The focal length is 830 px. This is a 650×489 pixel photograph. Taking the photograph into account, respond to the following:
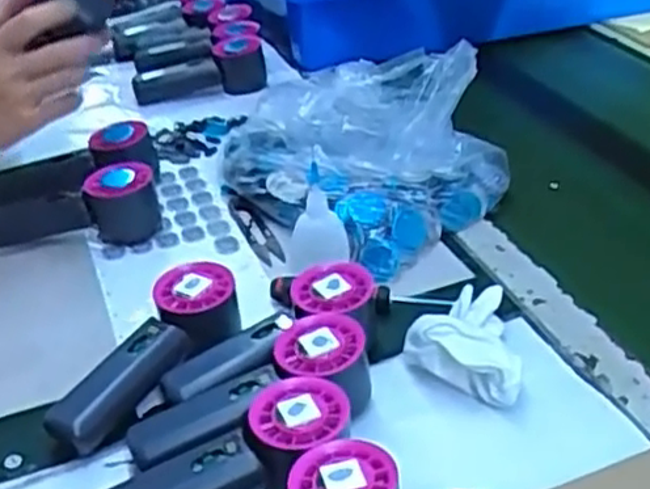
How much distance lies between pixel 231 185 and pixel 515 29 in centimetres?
59.7

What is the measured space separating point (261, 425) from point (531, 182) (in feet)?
1.512

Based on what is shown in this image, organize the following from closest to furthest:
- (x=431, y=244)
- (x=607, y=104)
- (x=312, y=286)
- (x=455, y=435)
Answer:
(x=455, y=435) → (x=312, y=286) → (x=431, y=244) → (x=607, y=104)

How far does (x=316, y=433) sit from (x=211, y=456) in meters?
0.062

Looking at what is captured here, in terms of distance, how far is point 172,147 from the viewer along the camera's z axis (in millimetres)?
892

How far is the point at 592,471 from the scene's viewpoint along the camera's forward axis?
48.4cm

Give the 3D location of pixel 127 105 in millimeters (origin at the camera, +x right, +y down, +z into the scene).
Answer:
(-237, -167, 1003)

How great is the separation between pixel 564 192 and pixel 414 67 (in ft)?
0.636

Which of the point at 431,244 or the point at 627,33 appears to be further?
the point at 627,33

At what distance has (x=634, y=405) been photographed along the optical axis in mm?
538

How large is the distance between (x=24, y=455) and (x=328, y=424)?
0.205m

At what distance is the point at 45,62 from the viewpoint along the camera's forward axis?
2.047 feet

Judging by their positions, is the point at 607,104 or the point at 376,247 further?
the point at 607,104

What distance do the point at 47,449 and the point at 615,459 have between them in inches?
13.89

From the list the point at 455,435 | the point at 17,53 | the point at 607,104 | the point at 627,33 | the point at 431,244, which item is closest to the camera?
the point at 455,435

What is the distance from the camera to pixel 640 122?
3.302ft

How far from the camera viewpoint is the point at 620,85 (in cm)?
104.1

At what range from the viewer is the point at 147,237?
0.722 m

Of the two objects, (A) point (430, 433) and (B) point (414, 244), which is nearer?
(A) point (430, 433)

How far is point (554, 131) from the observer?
3.037 feet

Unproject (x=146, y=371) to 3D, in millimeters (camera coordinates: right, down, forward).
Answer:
(-119, 85, 555)

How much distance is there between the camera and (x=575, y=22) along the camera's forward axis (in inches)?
47.30

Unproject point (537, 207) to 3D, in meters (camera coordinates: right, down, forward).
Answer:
(0.209, -0.036, 0.804)
